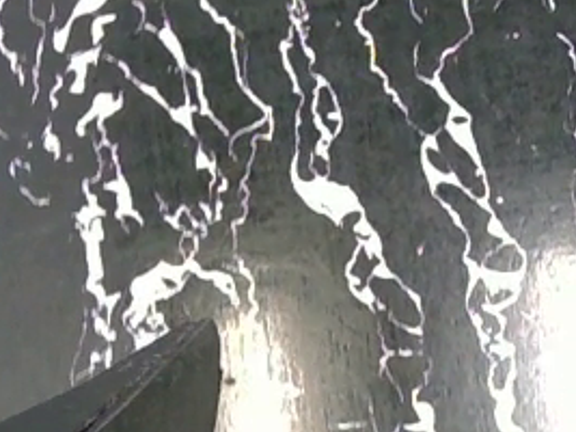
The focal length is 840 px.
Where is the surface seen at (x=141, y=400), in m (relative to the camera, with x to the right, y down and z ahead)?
(-0.018, 0.023, 0.108)

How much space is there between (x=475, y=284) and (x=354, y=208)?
0.06 meters

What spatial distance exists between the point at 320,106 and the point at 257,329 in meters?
0.10

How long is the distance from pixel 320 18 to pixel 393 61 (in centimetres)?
3.6

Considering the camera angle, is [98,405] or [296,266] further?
[296,266]

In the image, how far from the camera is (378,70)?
0.36 meters

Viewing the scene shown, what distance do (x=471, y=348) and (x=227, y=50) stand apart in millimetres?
162

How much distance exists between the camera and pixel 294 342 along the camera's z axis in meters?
0.35

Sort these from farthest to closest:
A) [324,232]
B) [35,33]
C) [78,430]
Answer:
[35,33], [324,232], [78,430]

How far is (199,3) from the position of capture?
37.0cm

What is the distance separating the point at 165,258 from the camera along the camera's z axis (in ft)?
1.19

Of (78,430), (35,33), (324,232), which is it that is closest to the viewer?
(78,430)

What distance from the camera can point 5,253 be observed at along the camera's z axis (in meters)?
0.37

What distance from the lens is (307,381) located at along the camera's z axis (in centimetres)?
35.0

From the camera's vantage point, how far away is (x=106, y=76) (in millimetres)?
373

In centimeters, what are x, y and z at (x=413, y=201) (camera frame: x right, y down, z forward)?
(5.3, -0.6, 35.0)

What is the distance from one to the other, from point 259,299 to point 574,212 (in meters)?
0.14

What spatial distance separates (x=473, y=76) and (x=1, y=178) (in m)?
0.20

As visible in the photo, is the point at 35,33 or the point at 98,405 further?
the point at 35,33

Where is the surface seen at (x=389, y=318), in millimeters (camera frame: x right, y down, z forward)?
(42, 43, 347)

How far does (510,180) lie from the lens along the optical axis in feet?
1.13

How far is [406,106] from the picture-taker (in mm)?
353

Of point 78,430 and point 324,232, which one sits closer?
point 78,430
